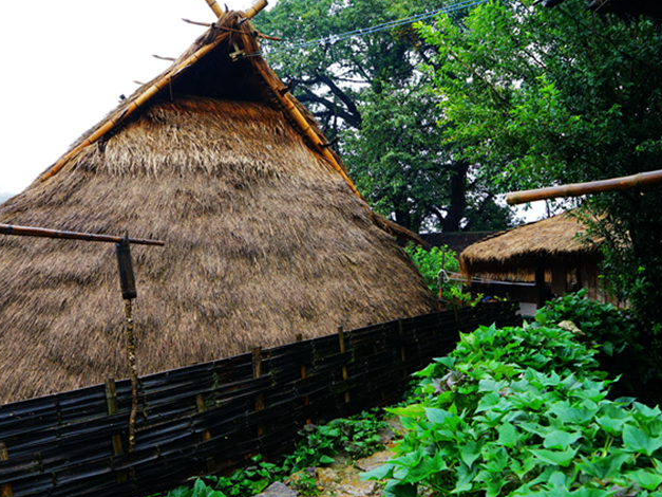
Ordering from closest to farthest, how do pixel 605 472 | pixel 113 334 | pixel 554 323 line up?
pixel 605 472, pixel 113 334, pixel 554 323

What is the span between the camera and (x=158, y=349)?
4.69 m

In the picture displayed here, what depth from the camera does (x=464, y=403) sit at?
2693 mm

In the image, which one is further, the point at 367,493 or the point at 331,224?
the point at 331,224

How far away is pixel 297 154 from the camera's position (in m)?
7.81

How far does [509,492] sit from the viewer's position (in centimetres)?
170

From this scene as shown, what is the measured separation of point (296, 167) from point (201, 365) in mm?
3972

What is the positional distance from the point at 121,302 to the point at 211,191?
1.94m

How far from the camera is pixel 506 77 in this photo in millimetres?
10959

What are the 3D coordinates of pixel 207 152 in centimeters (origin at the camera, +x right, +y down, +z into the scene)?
(-167, -129, 661)

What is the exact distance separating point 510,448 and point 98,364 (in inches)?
149

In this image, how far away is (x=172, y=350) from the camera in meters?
4.74

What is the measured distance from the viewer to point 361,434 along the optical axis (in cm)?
526

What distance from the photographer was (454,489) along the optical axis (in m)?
1.85

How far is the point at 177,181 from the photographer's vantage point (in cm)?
614

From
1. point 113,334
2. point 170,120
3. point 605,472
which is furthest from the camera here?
point 170,120

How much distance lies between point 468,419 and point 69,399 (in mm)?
2803

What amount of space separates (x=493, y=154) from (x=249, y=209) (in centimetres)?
649

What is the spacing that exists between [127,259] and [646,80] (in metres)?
5.70

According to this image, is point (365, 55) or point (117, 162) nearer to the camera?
point (117, 162)

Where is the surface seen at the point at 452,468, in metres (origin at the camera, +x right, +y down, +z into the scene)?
(0.46, 0.84, 2.04)

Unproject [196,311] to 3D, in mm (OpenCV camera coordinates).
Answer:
(-1370, 630, 5082)
